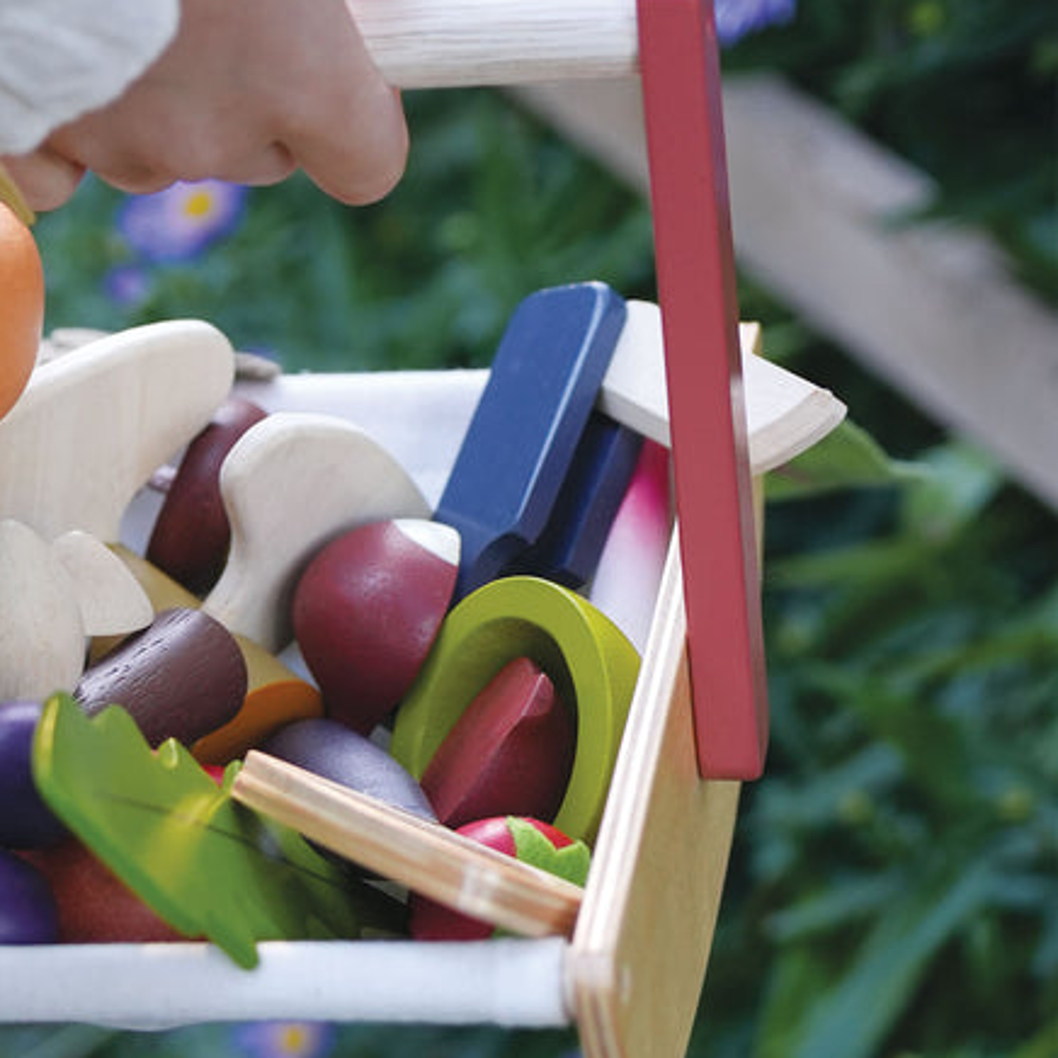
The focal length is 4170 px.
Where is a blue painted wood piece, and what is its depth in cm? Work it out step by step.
Pixel: (527, 425)
Endpoints: (457, 600), (583, 285)
Span in the image = sqrt((583 - 457)**2 + (600 - 285)**2) = 339 px
Real span ~ 7.5 cm
Depth = focal length * real span / span in the image = 4170 * 7.5 / 339 = 92.3 cm
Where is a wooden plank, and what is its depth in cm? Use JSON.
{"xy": [707, 348], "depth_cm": 82.0}
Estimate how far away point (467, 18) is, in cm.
81.0
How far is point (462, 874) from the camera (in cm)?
76.8
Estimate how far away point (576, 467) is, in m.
0.927
